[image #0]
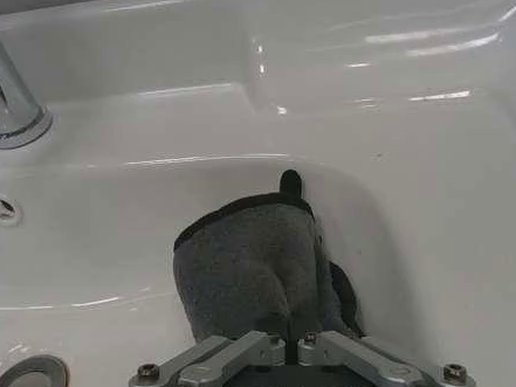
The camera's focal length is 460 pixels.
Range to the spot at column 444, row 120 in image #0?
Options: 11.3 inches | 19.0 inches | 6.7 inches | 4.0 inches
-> 11.3 inches
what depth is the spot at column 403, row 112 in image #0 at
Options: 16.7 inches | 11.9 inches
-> 11.9 inches
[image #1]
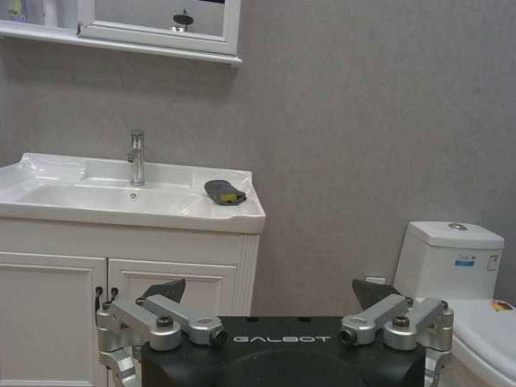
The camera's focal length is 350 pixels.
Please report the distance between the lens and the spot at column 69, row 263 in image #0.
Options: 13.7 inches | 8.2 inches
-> 13.7 inches
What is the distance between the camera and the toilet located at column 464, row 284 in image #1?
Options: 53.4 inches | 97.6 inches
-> 53.4 inches
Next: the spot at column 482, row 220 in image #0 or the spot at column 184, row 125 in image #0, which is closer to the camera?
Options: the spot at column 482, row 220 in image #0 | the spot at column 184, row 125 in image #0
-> the spot at column 482, row 220 in image #0
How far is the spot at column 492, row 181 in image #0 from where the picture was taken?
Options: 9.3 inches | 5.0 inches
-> 9.3 inches
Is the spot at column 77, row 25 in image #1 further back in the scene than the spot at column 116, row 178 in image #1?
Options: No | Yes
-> No
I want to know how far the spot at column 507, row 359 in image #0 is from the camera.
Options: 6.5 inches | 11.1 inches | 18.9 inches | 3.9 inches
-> 6.5 inches
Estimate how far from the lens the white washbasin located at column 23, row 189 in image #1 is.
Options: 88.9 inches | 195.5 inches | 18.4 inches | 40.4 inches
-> 40.4 inches
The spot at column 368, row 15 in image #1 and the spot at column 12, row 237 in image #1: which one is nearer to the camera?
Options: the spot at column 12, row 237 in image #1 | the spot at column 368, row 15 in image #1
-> the spot at column 12, row 237 in image #1
